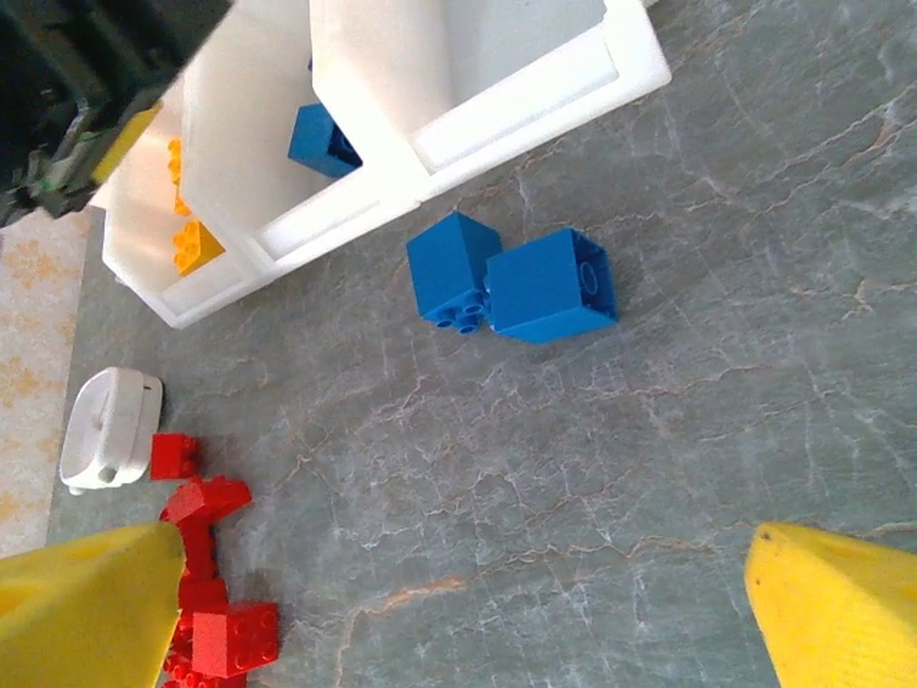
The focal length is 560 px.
Not the length, the width: how wide is the blue brick seen at 552,290?
Answer:
I'd put it at 50 mm.
Tell me the distance from the viewpoint to the blue lego seen at 447,257.
Answer:
About 241 mm from the camera.
